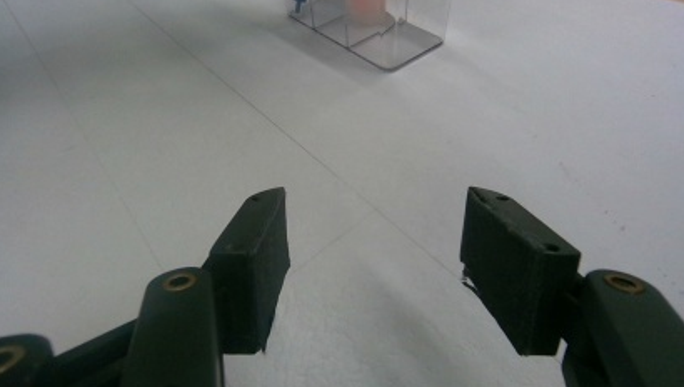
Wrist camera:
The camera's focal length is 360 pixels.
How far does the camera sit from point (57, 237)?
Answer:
17.8 cm
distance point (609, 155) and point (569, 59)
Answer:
8.9 cm
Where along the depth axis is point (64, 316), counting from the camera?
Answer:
15.2 cm
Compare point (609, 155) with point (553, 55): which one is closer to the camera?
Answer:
point (609, 155)
